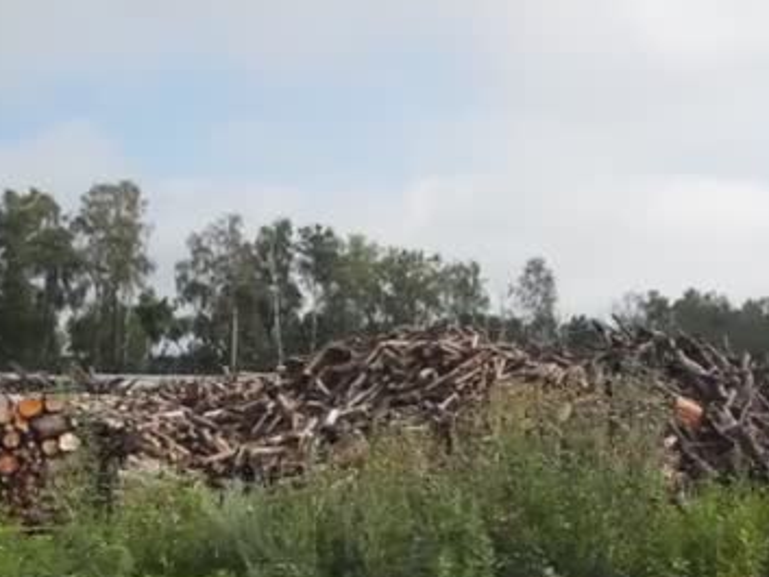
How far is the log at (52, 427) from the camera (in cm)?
1200.8
